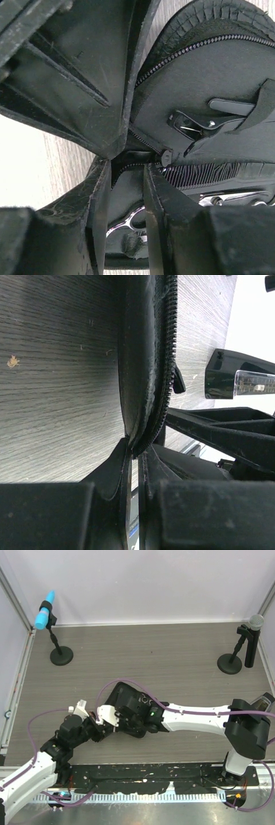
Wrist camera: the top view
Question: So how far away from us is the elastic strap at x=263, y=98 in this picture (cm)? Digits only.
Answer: 16.6

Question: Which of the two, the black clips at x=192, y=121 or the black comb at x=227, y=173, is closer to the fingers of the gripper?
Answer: black clips

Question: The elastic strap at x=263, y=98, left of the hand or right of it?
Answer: right

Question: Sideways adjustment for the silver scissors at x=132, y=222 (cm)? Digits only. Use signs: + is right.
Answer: +0.3

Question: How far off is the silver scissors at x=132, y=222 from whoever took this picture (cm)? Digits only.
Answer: 19.0

